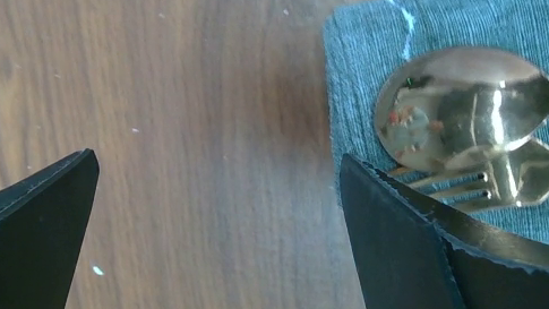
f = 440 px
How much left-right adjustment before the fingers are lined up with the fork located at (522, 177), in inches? Right: 3.8 in
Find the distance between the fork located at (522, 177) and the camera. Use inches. 5.4 in
